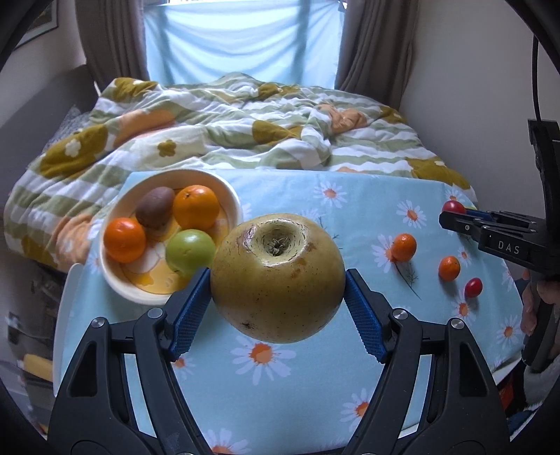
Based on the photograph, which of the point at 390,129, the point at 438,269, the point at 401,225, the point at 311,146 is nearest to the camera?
the point at 438,269

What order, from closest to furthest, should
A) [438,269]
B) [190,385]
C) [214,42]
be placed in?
[190,385] → [438,269] → [214,42]

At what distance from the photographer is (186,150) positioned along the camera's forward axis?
25.41 inches

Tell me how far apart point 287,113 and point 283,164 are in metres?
0.454

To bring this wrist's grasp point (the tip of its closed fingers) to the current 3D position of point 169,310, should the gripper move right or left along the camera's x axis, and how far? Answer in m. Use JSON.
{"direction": "left", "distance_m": 0.043}

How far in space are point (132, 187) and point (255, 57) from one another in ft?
4.337

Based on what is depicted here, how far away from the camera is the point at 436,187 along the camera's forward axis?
1.184 ft

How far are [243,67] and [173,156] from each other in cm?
96.9

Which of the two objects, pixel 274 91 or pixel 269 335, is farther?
pixel 274 91

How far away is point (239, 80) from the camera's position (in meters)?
1.006

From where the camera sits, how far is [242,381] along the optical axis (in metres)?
0.164

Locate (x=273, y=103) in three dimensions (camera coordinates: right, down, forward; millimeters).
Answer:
(-24, -525, 929)

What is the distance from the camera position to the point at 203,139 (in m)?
0.660

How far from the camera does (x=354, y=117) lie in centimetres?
82.9

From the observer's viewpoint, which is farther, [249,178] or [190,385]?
[249,178]

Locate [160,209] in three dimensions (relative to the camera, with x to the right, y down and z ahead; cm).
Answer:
(-15.0, -0.6, 24.5)

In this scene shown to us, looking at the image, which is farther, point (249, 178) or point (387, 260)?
point (249, 178)

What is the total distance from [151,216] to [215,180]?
100mm

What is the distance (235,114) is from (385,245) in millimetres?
701

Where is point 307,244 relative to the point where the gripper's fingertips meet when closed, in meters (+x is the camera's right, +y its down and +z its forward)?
(0.013, -0.022, -0.038)

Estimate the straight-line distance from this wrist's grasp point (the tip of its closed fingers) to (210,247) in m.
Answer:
0.101

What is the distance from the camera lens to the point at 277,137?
68.3 cm

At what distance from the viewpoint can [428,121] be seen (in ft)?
2.914

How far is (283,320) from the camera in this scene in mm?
83

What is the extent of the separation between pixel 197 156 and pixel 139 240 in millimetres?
496

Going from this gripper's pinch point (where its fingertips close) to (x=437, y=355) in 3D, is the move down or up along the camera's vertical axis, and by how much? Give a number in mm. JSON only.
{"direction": "down", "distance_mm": 21}

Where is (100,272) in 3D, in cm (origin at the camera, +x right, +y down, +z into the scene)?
(-24.6, 8.0, 21.4)
